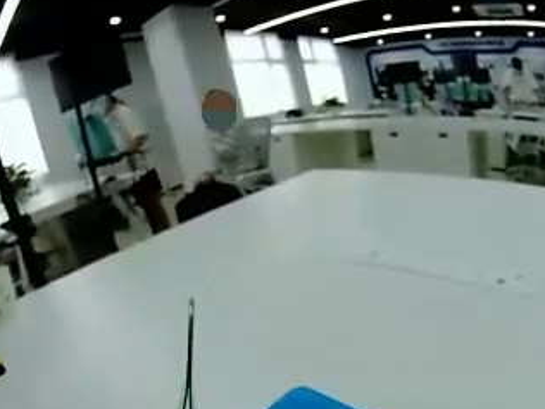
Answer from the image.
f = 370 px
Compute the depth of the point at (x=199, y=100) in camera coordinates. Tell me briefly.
Its depth is about 3.92 m.

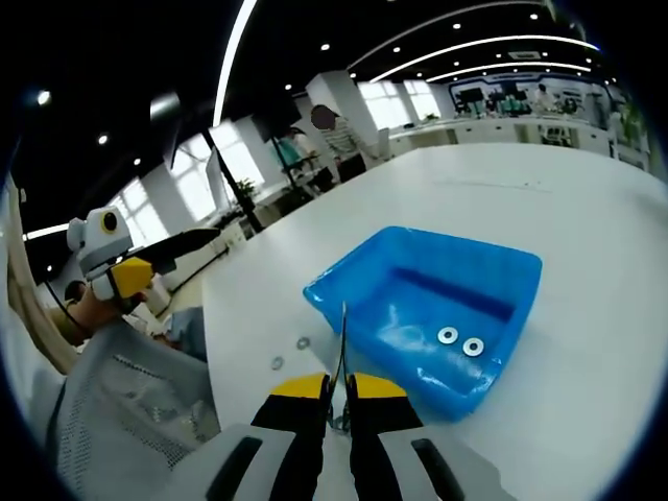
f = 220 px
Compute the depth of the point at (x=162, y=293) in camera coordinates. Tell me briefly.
Its depth is about 2.96 m.

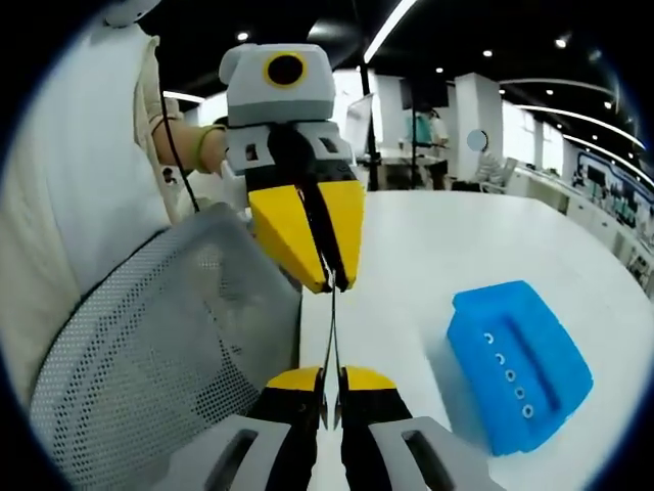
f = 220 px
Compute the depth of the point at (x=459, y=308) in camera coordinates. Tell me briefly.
Its depth is about 0.17 m.

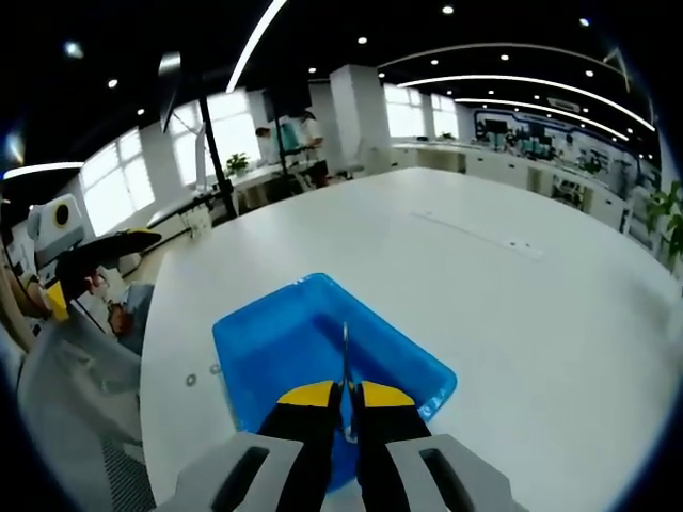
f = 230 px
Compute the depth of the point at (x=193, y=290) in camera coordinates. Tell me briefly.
Its depth is about 0.33 m.

